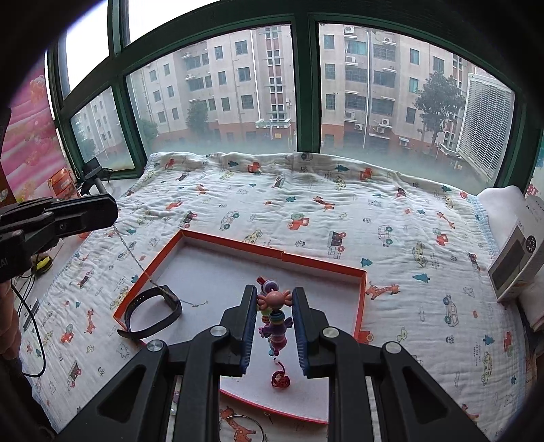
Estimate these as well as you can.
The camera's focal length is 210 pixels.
How far off is point [240, 108] from whoever took this picture? -> about 46.2 cm
the depth at point [301, 414]? -> about 15.3 cm
Is point [386, 288] farther from the camera than point [94, 264], or is it the other way around? -> point [94, 264]
How much extra distance from the camera does point [249, 207] have compared with point [265, 395]? -> about 23.6 cm
Not the pixel distance, the real one: how far is point [386, 288] from point [265, 395]? -> about 20.7 cm
Depth reading at point [296, 277]? -> about 28.4 cm
